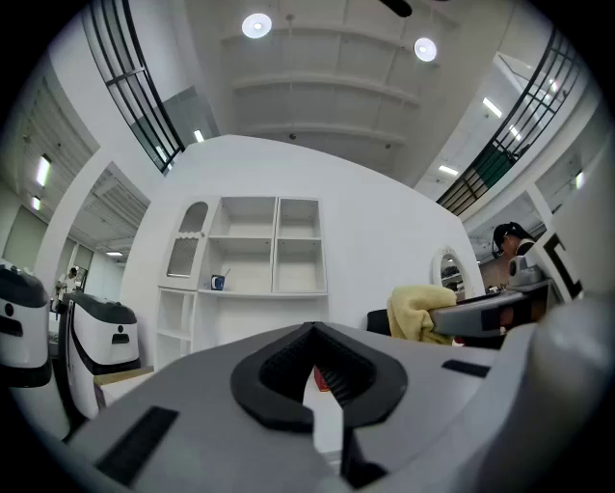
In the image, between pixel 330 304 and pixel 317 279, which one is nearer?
pixel 330 304

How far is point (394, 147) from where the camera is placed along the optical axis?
10.989 feet

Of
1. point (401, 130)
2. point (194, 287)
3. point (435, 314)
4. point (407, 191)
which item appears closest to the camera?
point (435, 314)

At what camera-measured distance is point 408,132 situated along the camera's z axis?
2.86 meters

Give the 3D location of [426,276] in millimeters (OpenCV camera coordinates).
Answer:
(1032, 260, 1038)

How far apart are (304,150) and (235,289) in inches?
70.00

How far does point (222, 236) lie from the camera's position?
791 millimetres

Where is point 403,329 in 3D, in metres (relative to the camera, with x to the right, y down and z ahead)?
(0.107, 0.093, 0.131)

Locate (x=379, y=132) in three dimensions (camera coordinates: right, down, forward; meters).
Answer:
(1.908, -3.054, 3.064)

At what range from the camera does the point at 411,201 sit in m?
1.40

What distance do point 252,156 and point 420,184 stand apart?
204.90 inches

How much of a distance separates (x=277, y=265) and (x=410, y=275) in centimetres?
104.5

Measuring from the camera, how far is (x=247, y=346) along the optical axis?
6.8 cm

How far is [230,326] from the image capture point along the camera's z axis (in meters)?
0.80

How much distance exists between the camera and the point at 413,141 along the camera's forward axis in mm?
3005

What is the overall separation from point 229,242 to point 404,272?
1306 millimetres

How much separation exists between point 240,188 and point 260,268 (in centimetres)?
86.8

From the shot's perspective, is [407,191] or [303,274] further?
[407,191]

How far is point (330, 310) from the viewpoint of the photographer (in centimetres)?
69.9

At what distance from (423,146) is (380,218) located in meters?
4.14

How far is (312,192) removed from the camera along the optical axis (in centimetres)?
132.5

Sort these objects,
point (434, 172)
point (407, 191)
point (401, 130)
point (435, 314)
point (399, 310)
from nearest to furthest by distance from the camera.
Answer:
point (435, 314) → point (399, 310) → point (407, 191) → point (401, 130) → point (434, 172)

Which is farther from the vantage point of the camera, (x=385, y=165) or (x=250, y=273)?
(x=385, y=165)
